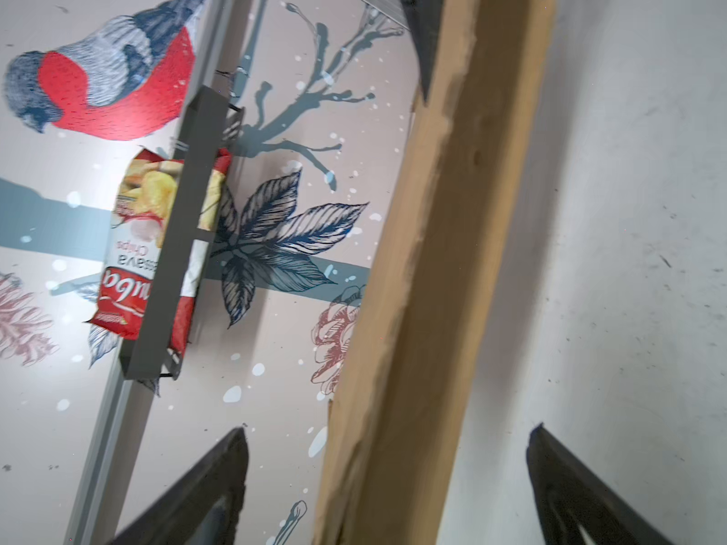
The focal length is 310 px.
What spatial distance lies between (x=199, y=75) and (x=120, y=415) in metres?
0.550

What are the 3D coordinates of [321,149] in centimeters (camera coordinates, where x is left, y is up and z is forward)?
(9.1, 25.3, 67.9)

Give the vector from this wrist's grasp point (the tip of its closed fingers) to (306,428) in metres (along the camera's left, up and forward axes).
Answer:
(0.124, -0.261, 0.576)

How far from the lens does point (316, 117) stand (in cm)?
67.3

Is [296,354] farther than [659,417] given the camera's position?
Yes

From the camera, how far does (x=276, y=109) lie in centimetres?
64.5

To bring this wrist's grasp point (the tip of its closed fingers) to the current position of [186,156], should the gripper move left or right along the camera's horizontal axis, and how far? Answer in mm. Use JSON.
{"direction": "left", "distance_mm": 246}

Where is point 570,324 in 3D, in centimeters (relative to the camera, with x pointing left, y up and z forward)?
(-18.6, -4.4, 26.4)

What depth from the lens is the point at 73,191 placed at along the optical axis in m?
0.540

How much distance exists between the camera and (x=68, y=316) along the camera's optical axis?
54.1cm

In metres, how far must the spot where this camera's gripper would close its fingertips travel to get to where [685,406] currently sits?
0.223

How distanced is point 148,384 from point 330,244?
0.410 metres

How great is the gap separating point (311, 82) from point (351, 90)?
8.9cm

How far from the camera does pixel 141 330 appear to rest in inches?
16.67

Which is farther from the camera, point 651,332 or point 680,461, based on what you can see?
point 651,332

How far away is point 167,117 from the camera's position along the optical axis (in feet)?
1.892

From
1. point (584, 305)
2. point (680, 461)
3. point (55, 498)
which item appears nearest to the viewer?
point (680, 461)

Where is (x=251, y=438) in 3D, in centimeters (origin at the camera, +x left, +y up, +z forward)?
(22.1, -30.8, 63.7)

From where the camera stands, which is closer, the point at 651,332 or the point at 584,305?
the point at 651,332

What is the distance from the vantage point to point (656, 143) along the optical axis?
0.227 meters

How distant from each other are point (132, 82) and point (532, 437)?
744mm

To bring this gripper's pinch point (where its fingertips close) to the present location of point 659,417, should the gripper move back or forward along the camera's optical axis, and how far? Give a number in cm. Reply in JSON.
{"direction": "forward", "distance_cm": 10.1}

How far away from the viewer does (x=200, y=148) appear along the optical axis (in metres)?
0.445

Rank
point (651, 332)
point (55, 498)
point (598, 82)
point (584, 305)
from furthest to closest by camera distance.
point (55, 498), point (598, 82), point (584, 305), point (651, 332)

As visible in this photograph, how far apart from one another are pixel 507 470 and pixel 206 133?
53.7 centimetres

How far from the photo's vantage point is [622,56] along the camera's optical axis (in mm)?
265

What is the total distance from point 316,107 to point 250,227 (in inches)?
11.15
